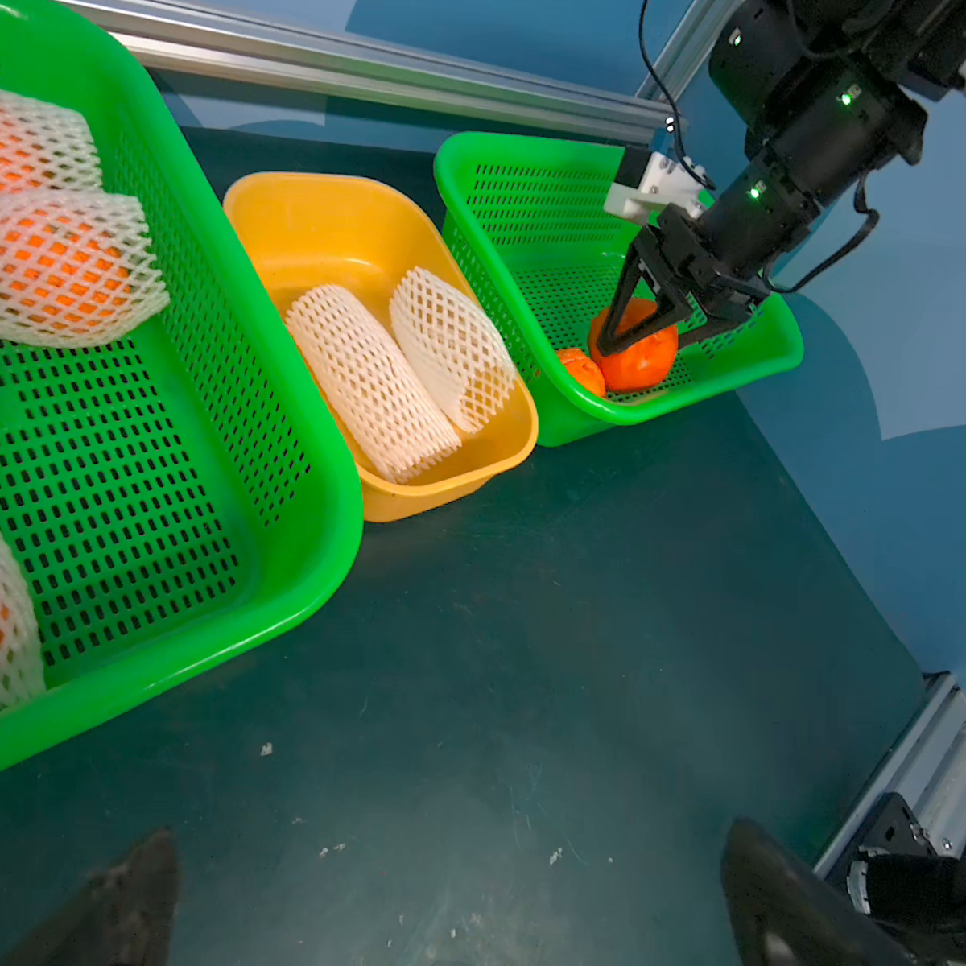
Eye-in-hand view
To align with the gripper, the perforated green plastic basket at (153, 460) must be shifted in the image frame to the right.
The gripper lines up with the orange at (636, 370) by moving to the right.
